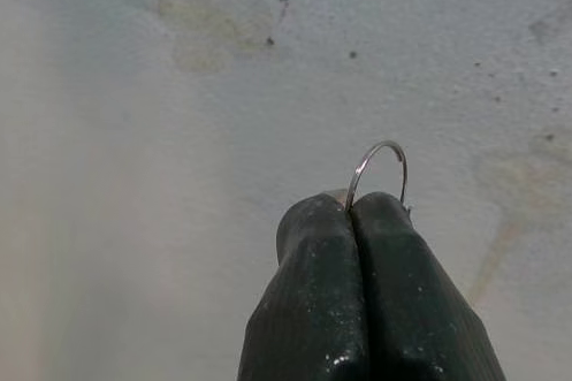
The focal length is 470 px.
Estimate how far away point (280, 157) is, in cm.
32.5
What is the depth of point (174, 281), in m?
0.404
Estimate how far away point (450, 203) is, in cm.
29.1
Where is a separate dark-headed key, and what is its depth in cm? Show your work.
Pixel: (315, 325)
Edges: (247, 330), (367, 364)
Span in pixels = sqrt((367 - 247)^2 + (364 - 330)^2) = 125 px
Actual span ≈ 1.7 cm
Distance from the camera = focal length * actual span / span in pixels = 470 * 1.7 / 125 = 6.4 cm
